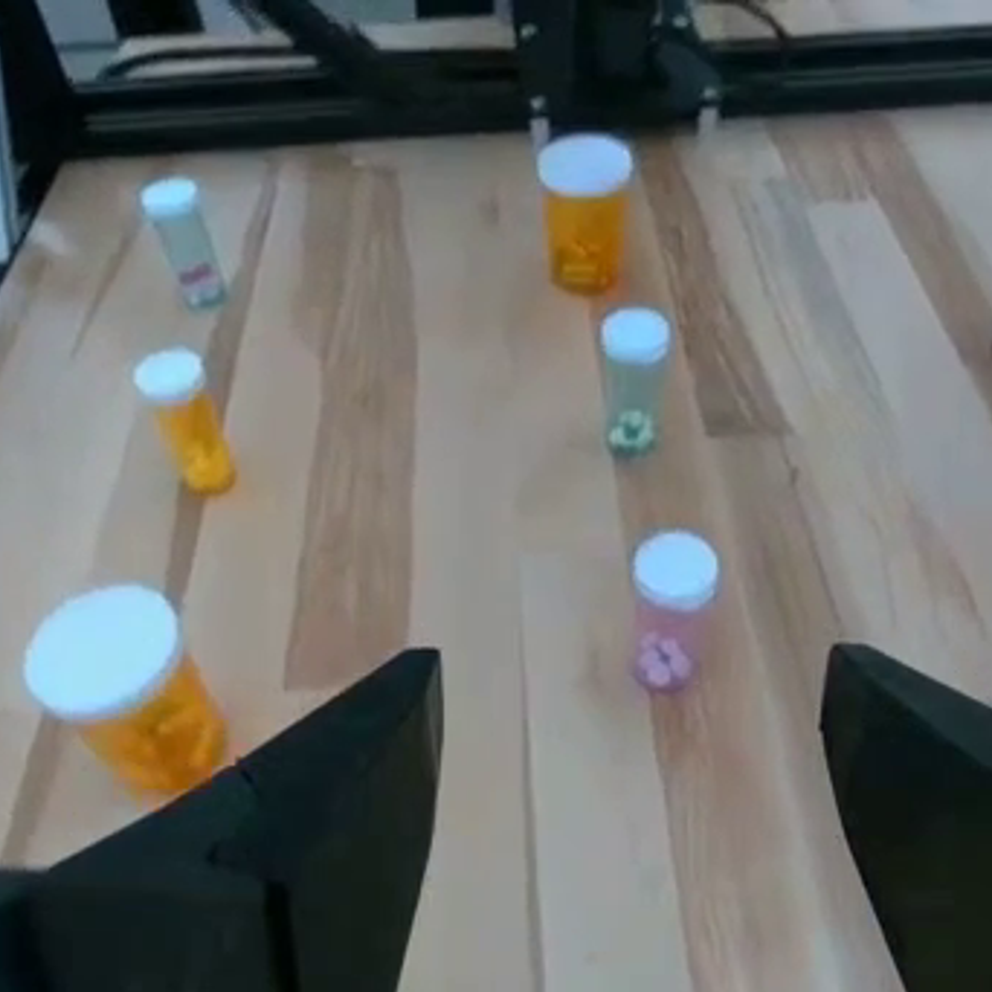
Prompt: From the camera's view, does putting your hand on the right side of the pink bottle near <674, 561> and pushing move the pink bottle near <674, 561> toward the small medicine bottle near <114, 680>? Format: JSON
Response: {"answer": "yes"}

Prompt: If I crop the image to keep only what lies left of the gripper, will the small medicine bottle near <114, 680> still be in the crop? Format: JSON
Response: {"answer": "yes"}

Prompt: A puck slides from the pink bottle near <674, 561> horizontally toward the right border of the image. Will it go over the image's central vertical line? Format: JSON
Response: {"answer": "no"}

